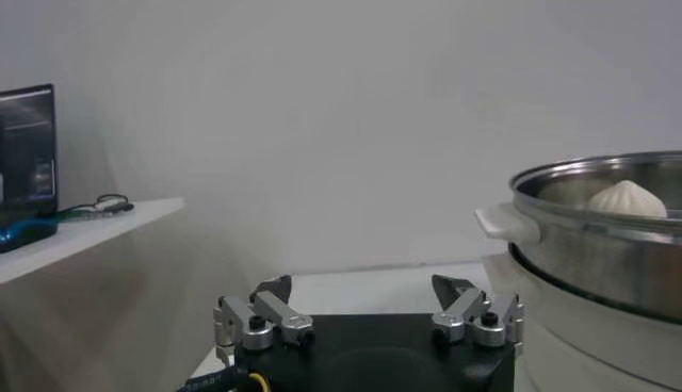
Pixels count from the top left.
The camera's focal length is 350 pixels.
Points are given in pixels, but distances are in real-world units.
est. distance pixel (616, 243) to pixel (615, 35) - 52.4 cm
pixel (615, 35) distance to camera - 58.1 cm
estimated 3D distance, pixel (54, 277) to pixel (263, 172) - 63.0 cm
